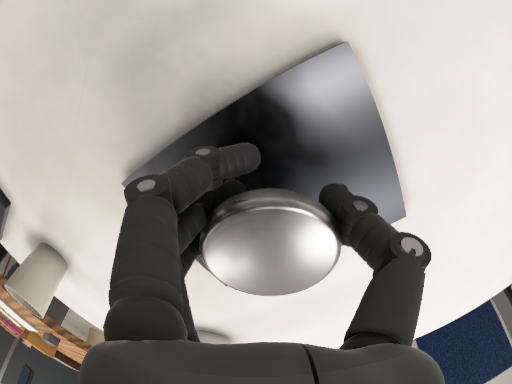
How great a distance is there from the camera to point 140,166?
161mm

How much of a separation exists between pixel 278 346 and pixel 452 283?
368 millimetres

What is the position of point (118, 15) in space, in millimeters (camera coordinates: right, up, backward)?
(-88, 112, -102)

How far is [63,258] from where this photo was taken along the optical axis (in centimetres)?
24.6

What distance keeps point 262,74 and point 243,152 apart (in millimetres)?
53

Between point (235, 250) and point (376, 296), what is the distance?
70 millimetres

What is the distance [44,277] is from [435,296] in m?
0.551

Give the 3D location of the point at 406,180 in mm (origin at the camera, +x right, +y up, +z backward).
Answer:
(118, 9, -158)

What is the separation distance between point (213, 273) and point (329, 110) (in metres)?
0.115

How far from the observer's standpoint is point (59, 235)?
22.0 cm

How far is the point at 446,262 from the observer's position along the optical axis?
8.45 inches

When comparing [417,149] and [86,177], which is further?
[86,177]

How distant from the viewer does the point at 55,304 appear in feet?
6.312

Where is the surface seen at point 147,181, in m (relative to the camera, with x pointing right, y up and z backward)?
(-0.039, 0.004, -0.079)

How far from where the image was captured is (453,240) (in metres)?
0.194

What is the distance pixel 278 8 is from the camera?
0.338 feet

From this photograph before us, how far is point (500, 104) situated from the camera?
0.111 metres

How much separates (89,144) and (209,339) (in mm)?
303

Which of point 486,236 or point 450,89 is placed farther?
point 486,236

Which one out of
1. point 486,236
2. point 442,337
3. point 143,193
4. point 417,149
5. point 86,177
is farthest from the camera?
point 442,337

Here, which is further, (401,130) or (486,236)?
(486,236)

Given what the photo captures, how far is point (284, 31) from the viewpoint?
0.111 meters

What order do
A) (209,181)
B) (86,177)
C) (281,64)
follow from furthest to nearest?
(86,177), (281,64), (209,181)
